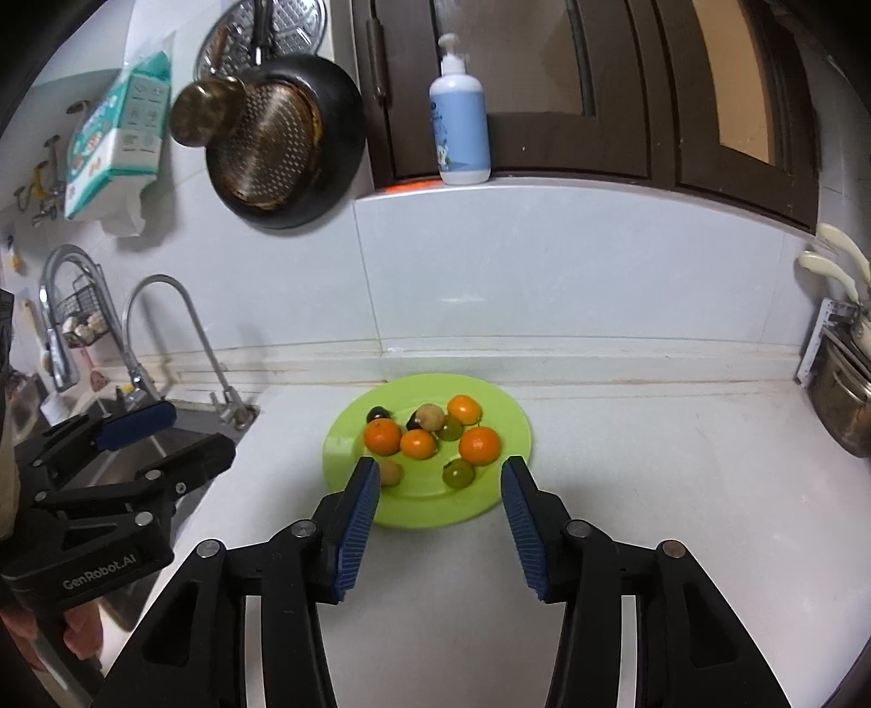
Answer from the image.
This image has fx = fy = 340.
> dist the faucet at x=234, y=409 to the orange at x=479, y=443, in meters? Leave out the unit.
0.35
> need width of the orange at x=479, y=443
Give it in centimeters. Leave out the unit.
4
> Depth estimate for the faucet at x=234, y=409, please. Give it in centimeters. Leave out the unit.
42
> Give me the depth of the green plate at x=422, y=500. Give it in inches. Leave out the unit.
11
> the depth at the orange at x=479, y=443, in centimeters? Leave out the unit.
30
